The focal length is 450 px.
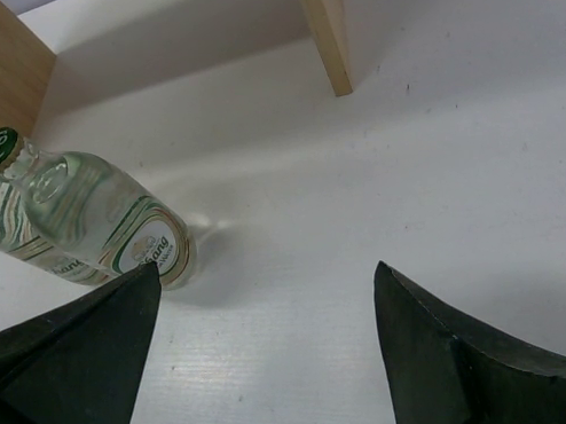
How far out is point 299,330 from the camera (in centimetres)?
30.7

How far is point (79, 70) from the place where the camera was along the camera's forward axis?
559 mm

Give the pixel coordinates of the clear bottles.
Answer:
(100, 217)

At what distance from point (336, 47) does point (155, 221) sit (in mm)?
188

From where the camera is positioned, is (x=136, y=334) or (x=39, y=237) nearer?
(x=136, y=334)

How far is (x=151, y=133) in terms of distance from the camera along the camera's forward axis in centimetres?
45.5

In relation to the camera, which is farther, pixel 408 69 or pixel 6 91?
pixel 6 91

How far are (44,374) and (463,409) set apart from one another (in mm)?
73

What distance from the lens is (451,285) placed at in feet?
0.93

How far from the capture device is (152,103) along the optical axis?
0.48 m

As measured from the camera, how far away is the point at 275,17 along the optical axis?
0.47 meters

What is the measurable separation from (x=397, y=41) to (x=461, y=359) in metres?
0.37

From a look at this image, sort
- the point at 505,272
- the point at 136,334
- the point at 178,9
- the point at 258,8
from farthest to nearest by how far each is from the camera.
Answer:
the point at 178,9 → the point at 258,8 → the point at 505,272 → the point at 136,334

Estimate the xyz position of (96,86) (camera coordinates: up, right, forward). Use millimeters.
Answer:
(147, -219, 529)

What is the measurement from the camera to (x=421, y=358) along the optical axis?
3.85 inches

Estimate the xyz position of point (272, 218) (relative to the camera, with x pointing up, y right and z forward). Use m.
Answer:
(-0.005, -0.009, 0.357)

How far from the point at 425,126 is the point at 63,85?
44.6 centimetres

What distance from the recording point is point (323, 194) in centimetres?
35.0
